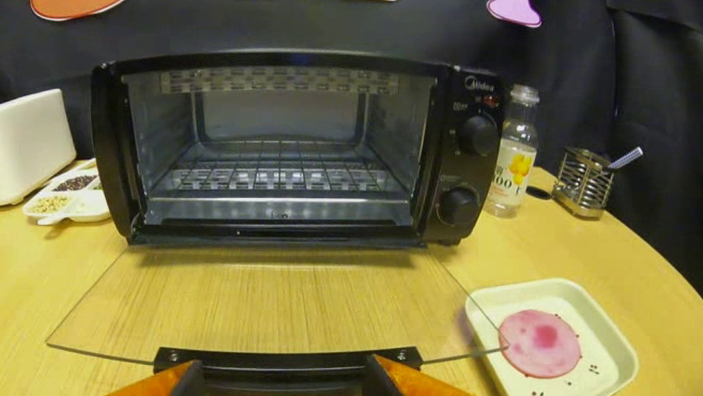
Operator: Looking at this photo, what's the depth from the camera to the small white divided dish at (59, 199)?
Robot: Around 30.6 cm.
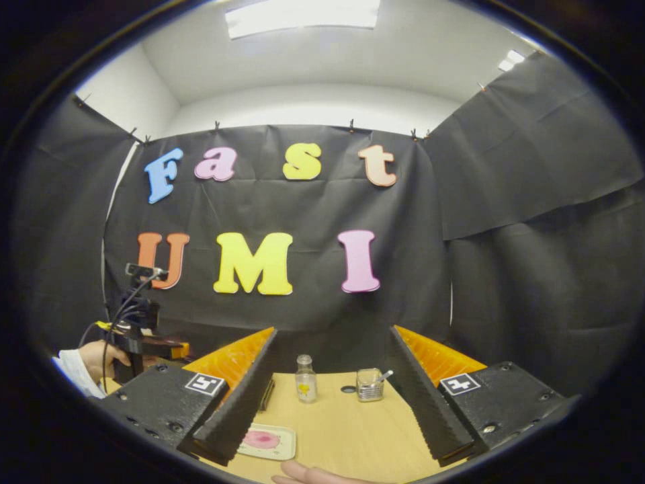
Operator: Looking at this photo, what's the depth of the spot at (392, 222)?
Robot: Around 104.1 cm.
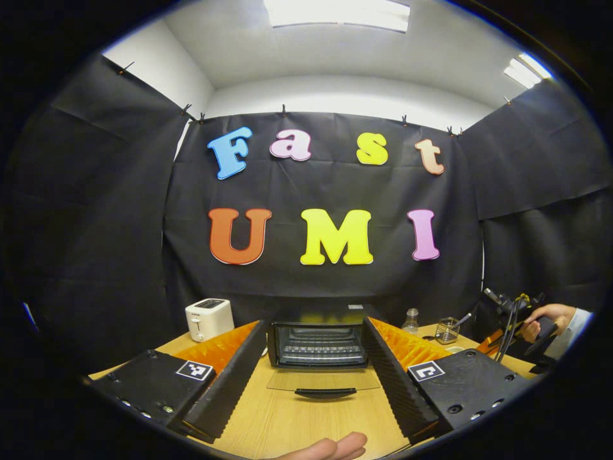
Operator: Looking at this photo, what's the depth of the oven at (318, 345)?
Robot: Around 54.3 cm.
